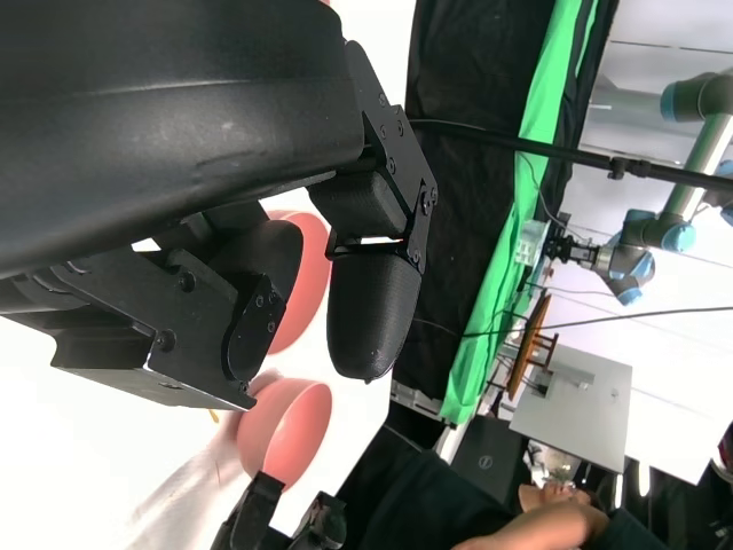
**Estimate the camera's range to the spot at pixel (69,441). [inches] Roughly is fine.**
about 11in

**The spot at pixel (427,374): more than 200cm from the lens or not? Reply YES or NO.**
NO

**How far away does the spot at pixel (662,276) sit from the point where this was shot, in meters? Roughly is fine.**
about 1.79m

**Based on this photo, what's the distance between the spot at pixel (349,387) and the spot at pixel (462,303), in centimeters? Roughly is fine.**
about 47cm

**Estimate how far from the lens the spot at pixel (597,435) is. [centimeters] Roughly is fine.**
about 147cm

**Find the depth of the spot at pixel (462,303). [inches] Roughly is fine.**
about 42in

